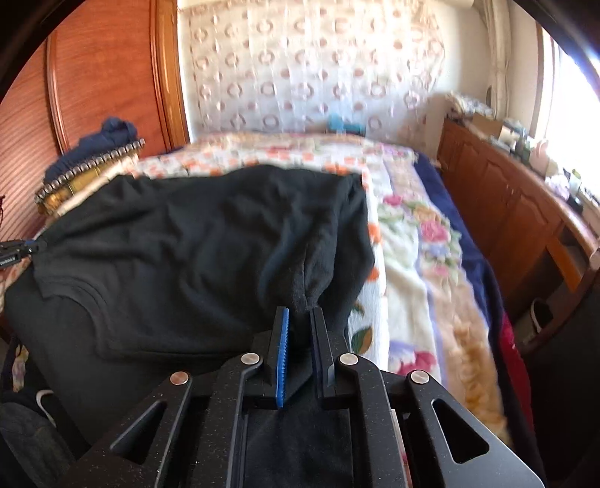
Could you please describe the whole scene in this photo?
The photo shows a bedroom with a dark piece of clothing or cloth spread over a bed with flowered covers, and a two-fingered gripper in front of it. Wooden furniture stands on both sides, with assorted items on top of the cabinet on the right. A patterned panel or curtain hangs behind the bed, and bright light comes in from the right.
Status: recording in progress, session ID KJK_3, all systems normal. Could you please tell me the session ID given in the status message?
The session ID is KJK_3.
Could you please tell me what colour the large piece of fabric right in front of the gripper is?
The fabric is black or very dark grey.
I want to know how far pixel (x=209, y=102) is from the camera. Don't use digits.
one hundred seventy-three centimetres
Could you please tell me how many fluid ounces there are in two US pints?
There are 32 US fluid ounces in two US pints.
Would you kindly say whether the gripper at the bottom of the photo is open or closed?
The gripper is nearly closed, with only a narrow gap between its jaws.
